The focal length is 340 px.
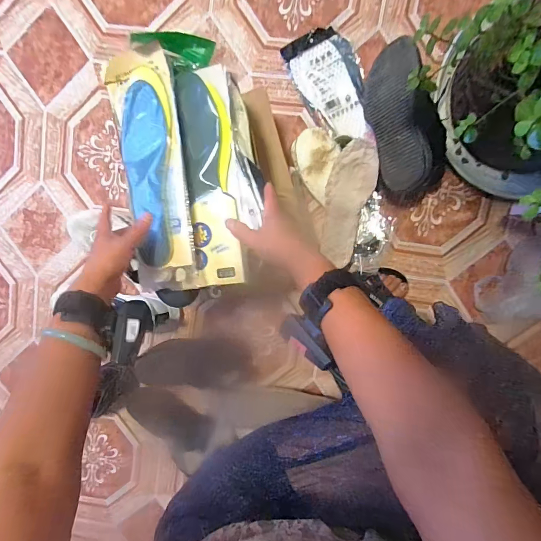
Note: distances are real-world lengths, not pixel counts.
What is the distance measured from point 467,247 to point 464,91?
29.3 centimetres

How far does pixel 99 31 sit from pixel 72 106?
15.2cm

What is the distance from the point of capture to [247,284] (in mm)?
750

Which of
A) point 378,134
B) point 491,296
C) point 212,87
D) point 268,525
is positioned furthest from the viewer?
point 491,296

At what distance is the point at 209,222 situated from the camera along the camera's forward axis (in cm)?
47.0

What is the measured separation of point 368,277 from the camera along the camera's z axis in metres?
0.689

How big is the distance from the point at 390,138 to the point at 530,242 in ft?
1.183

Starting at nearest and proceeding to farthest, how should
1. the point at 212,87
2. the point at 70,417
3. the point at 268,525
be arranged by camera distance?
the point at 70,417
the point at 268,525
the point at 212,87

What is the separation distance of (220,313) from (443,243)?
494 mm

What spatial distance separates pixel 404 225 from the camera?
74.0 centimetres

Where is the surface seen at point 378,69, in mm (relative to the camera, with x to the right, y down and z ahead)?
(191, -358, 660)

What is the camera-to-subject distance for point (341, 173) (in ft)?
2.227

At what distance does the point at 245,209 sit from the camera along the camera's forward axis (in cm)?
47.3

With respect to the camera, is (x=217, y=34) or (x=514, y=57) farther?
(x=217, y=34)

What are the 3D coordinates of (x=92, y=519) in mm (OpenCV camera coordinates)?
(-443, 617, 787)

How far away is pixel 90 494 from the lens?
0.783 metres

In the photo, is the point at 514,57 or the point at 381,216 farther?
the point at 381,216

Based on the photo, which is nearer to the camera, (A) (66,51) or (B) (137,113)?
(B) (137,113)

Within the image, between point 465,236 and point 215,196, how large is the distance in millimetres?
549

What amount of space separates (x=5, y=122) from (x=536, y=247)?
1114mm

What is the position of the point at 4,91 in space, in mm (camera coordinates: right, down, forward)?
(-550, -368, 705)

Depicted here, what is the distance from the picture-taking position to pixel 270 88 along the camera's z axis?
27.70 inches

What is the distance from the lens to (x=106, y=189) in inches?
28.60
